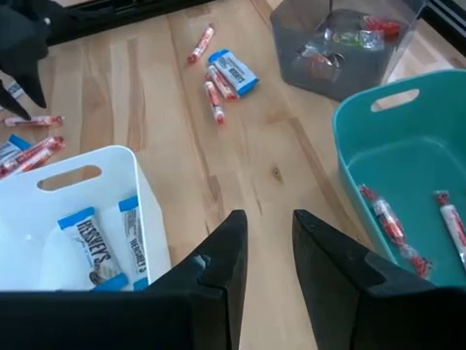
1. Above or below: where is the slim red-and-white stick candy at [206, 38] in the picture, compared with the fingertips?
above
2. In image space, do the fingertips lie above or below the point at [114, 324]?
above
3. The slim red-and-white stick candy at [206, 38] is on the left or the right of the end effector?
left
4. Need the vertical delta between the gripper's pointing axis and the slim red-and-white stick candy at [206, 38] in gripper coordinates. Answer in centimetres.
7.5 centimetres up
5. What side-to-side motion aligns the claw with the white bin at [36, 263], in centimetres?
20.9 centimetres left
